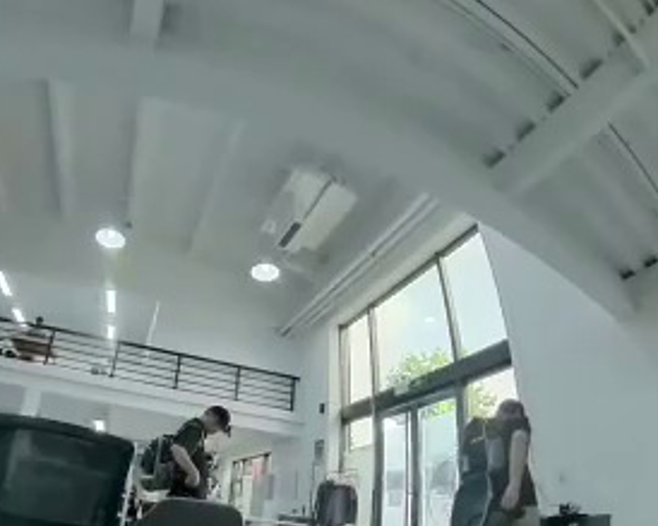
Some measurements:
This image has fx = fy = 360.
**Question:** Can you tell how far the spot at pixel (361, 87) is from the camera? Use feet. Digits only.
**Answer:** 6.2

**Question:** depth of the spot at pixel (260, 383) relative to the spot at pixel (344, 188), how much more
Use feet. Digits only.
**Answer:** 4.0

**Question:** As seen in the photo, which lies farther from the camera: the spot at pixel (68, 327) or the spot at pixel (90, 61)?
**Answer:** spot at pixel (68, 327)

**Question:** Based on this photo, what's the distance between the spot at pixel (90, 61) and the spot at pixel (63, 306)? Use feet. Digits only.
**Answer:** 18.9

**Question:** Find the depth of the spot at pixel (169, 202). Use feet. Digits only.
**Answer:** 19.3

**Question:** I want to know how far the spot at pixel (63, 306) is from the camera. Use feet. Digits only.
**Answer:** 17.4

